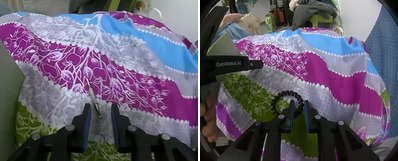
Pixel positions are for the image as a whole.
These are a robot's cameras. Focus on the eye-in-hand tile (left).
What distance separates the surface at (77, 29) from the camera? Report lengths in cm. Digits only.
16.4
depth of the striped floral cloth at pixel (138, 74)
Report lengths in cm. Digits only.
17.3
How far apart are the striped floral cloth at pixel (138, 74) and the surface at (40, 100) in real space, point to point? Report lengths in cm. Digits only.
14.5
